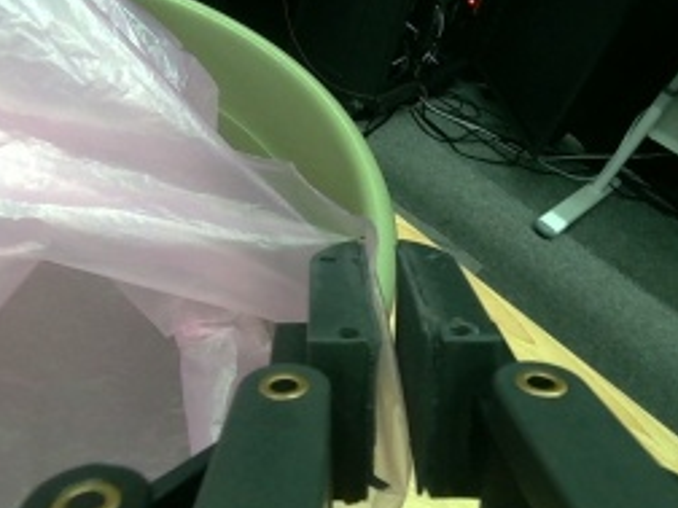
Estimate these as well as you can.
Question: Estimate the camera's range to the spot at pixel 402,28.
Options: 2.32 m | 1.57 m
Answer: 1.57 m

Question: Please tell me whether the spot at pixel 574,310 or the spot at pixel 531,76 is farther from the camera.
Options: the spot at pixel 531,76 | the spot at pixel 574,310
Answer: the spot at pixel 531,76

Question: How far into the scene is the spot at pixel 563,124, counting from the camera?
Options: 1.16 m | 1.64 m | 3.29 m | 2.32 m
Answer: 1.64 m

